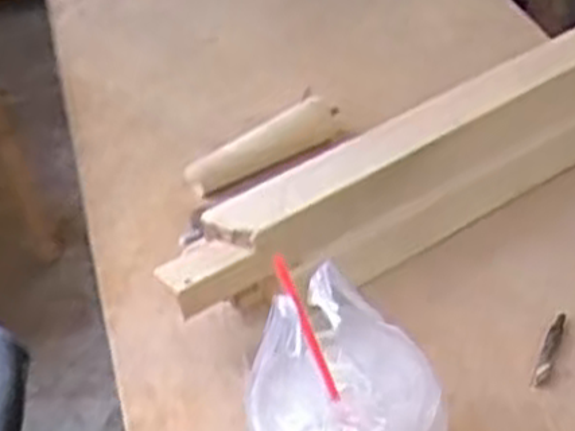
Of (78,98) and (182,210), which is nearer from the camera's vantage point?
(182,210)

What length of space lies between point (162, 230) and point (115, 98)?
32.2cm

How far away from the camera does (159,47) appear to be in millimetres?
1583

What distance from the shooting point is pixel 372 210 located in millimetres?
925

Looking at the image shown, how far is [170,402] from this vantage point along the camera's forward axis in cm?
85.8

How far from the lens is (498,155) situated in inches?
37.23

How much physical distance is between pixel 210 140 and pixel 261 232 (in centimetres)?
39.3

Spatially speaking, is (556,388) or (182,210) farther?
(182,210)

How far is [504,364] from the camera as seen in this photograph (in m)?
0.819

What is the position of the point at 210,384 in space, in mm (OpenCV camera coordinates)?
(-66, 149, 883)

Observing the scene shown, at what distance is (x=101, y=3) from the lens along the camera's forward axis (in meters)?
1.654

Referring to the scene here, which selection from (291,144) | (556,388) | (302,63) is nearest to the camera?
(556,388)

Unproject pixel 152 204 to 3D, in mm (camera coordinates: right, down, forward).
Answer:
(-149, -12, 1162)

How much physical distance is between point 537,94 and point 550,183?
9.8 cm

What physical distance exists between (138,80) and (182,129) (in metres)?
0.151

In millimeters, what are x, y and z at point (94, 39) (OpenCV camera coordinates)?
(-277, -256, 1542)

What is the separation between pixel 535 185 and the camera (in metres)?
0.991

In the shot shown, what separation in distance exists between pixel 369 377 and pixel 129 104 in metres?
0.770

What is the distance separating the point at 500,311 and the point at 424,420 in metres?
0.239

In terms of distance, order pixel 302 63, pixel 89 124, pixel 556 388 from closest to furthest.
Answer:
pixel 556 388, pixel 89 124, pixel 302 63

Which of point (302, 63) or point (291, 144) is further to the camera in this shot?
point (302, 63)

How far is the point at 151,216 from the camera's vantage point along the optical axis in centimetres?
113.3

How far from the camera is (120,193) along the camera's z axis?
46.89 inches
